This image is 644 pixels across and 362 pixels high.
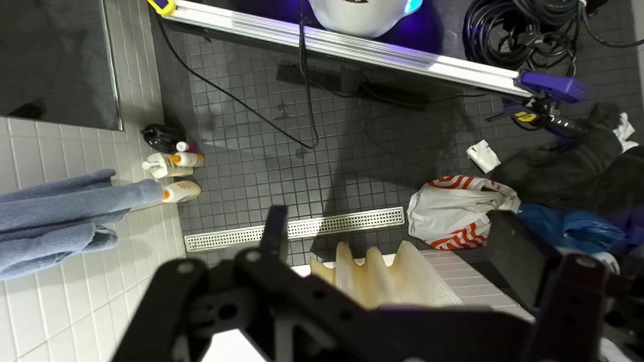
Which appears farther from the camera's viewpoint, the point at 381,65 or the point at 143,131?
the point at 143,131

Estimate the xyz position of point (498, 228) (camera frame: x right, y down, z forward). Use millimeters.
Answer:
(73, 20, 152)

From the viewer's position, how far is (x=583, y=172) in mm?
1359

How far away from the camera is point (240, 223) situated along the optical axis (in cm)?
164.1

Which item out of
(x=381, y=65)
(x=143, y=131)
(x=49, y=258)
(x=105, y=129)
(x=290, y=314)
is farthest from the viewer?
(x=143, y=131)

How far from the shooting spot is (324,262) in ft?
5.33

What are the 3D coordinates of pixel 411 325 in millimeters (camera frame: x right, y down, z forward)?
(21, 35, 88)

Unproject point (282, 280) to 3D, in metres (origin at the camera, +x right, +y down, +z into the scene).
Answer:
(-0.011, 0.027, 0.099)

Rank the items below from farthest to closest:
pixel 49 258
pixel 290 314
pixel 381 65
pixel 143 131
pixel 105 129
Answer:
pixel 143 131 > pixel 105 129 > pixel 49 258 > pixel 381 65 > pixel 290 314

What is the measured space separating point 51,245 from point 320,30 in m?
0.62

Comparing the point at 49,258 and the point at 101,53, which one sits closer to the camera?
the point at 49,258

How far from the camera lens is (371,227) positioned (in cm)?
160.3

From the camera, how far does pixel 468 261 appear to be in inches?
58.44

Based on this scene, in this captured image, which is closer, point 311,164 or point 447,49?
point 447,49

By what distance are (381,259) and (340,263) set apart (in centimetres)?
18.1

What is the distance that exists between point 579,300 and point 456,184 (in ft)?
4.52

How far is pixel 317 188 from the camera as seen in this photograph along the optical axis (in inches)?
63.49

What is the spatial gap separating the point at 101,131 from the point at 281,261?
1.26m

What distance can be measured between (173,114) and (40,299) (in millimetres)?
964

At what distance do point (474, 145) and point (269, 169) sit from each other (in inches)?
34.45

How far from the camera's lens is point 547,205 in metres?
1.42

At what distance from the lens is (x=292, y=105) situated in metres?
1.60

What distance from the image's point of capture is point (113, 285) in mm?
1117
